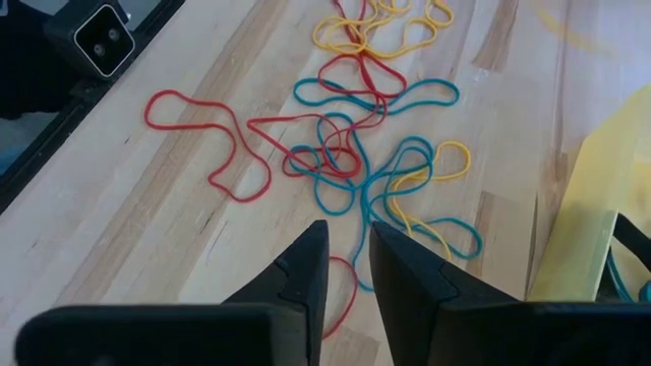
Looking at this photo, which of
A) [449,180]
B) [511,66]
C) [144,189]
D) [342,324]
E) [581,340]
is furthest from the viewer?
[511,66]

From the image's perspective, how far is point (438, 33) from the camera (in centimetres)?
33.4

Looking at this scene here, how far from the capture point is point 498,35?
13.31 inches

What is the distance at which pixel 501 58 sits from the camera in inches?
12.79

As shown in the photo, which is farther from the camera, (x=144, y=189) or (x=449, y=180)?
(x=449, y=180)

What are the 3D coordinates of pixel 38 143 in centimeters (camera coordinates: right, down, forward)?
(-22.0, -2.9, 25.3)

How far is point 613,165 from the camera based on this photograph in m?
0.224

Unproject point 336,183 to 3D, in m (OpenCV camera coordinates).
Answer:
(0.010, 0.002, 0.253)

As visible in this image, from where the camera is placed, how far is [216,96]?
11.16 inches

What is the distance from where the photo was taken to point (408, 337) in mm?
75

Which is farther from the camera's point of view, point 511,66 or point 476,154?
point 511,66

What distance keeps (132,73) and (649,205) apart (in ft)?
1.468

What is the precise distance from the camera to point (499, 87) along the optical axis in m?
0.309

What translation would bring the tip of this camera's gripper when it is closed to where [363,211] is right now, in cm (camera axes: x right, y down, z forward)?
(2.0, 0.4, 13.9)

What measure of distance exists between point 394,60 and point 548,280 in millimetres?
220

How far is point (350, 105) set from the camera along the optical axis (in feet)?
0.947

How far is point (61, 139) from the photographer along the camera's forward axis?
25.7 centimetres

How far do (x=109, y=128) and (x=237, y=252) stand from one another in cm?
14.8

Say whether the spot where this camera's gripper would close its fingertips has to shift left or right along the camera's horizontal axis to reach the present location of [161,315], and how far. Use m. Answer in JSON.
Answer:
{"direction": "left", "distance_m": 0.027}

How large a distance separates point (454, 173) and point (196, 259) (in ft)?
0.676

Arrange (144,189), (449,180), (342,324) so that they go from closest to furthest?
1. (342,324)
2. (144,189)
3. (449,180)

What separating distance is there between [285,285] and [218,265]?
0.179 m

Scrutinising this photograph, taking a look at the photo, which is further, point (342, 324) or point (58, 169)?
point (58, 169)

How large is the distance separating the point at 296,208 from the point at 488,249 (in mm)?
145

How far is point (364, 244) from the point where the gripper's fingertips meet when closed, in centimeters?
13.5

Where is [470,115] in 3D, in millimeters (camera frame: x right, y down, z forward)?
(131, -59, 294)

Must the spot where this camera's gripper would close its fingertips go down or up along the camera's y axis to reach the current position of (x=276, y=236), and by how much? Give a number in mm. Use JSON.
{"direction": "down", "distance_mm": 21}
